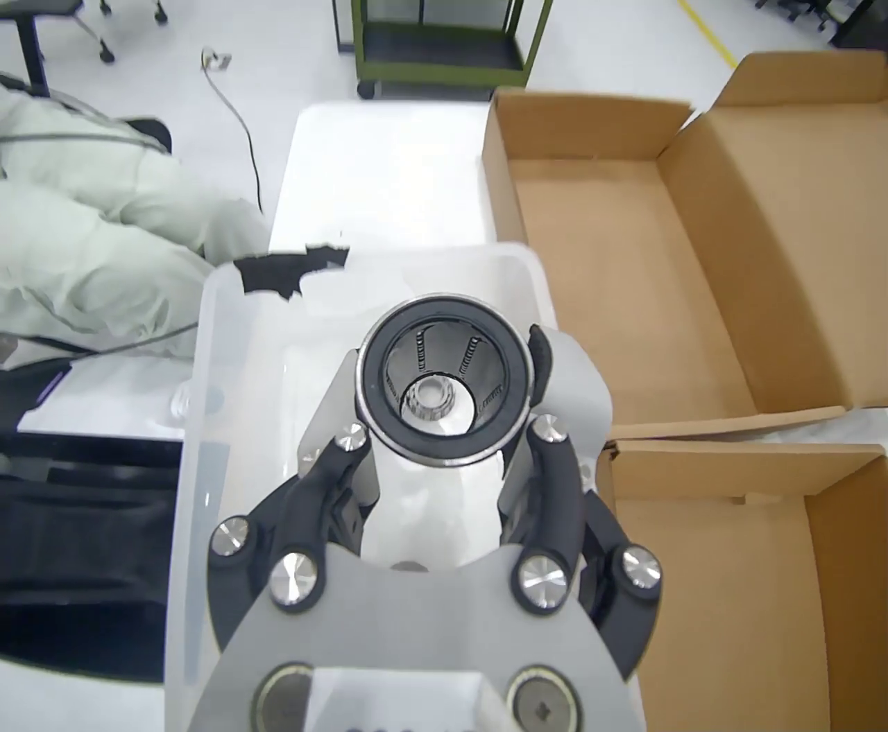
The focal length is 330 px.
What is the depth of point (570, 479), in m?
0.07
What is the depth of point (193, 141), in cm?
116.1
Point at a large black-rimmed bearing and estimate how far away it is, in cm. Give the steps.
Location: (390, 351)
Opposite edges: (356, 380), (533, 380)
Apparent size = 533 - 356 = 177 px
Actual size ≈ 5.0 cm
Depth = focal length · actual size / apparent size = 330 · 5.0 / 177 = 9.3 cm
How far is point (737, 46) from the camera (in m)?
1.66
